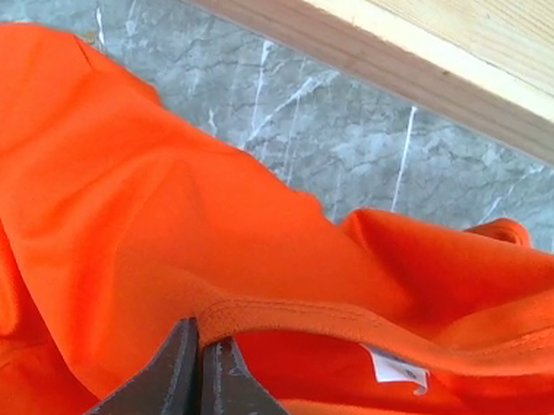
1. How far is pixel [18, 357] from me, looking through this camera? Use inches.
8.9 inches.
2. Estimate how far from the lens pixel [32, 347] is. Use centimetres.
23.5 centimetres.
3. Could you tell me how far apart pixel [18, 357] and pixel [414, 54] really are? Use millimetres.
247 millimetres.
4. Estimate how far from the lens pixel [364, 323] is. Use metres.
0.152 metres.
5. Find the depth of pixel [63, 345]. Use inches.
8.2 inches.
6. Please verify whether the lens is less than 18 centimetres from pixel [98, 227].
No.
